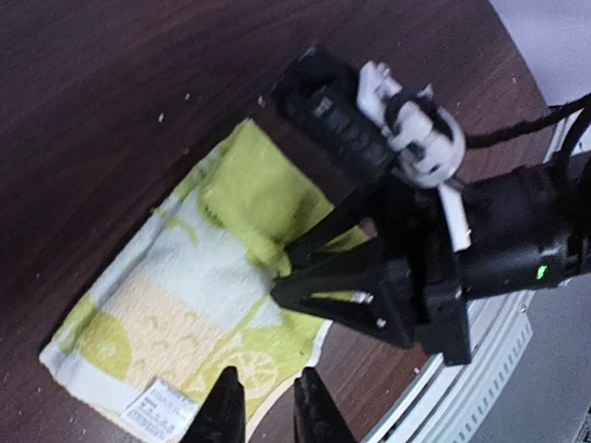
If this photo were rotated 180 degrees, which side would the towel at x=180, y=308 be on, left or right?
right
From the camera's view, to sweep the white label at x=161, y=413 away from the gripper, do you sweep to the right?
no
